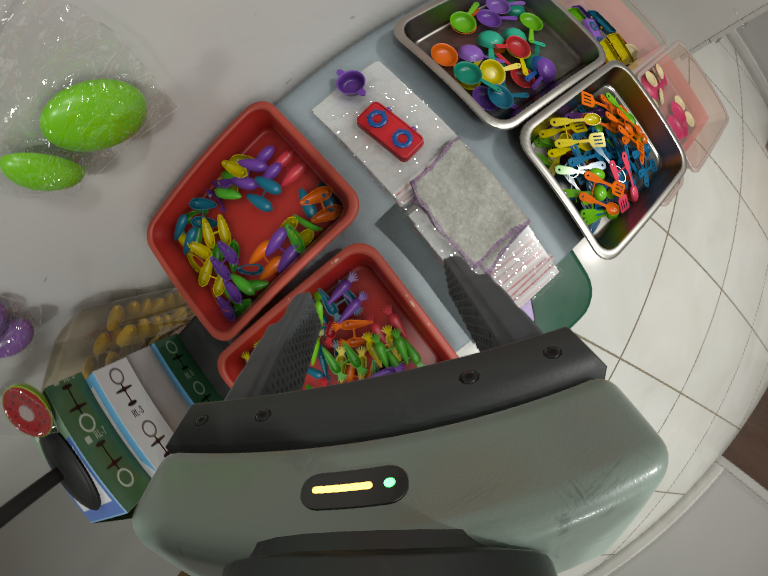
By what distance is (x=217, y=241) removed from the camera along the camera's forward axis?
1.346 feet

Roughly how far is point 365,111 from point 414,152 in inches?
3.43

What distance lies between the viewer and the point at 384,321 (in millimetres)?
427

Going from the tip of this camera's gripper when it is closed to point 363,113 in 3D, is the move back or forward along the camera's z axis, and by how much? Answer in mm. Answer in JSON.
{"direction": "forward", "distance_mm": 189}

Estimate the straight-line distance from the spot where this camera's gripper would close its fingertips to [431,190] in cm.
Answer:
24.4

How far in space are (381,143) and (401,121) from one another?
0.132ft

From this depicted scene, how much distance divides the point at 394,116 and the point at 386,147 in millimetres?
45

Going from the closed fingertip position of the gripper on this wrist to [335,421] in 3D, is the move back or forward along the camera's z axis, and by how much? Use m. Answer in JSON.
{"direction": "back", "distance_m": 0.122}

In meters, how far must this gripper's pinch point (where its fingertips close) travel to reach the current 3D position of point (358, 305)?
0.23

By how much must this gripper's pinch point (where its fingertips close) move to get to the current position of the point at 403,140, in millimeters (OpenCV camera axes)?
(27, -193, 190)

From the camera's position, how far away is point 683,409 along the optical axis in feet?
2.93

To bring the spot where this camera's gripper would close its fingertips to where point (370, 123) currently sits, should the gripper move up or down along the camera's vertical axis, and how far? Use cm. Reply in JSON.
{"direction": "up", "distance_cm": 21.8}

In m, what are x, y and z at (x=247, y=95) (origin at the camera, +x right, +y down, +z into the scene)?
(-0.183, -0.259, 0.342)

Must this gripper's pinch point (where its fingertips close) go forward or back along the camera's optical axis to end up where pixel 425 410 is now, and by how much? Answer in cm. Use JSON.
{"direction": "back", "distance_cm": 12.5}

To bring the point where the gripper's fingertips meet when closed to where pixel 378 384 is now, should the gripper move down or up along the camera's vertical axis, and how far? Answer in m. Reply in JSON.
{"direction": "down", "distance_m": 0.020}

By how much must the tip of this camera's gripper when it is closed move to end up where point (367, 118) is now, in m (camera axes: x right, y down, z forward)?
(-0.019, -0.226, 0.188)

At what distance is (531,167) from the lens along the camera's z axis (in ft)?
1.29

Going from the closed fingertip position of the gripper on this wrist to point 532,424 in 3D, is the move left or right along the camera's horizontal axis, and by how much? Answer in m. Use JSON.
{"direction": "right", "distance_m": 0.029}

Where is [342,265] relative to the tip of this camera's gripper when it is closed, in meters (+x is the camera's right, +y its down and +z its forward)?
(-0.049, -0.031, 0.200)

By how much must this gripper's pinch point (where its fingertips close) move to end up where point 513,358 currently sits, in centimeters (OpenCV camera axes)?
(3.2, 1.3, -11.8)
